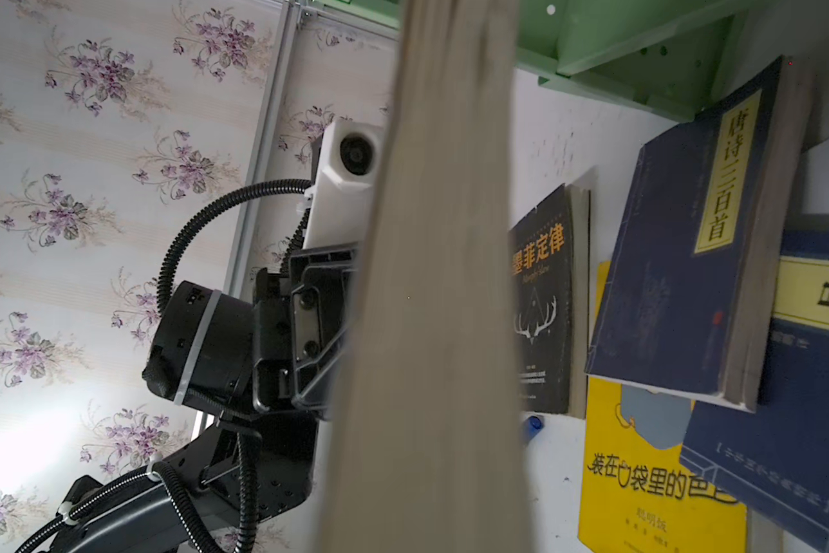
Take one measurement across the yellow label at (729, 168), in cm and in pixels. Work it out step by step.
True span ≈ 9.0 cm
Edge pixels: (713, 249), (743, 102)
Apparent span = √((743 − 713)² + (249 − 102)²) = 150 px
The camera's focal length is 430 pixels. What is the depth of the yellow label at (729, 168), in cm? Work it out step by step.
Distance = focal length × true span ÷ apparent span = 430 × 9.0 ÷ 150 = 25.8 cm
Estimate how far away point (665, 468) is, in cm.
27.4
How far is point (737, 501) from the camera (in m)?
0.226
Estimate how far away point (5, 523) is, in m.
0.695
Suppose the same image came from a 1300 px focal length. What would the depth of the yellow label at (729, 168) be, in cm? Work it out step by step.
Distance = focal length × true span ÷ apparent span = 1300 × 9.0 ÷ 150 = 78.0 cm
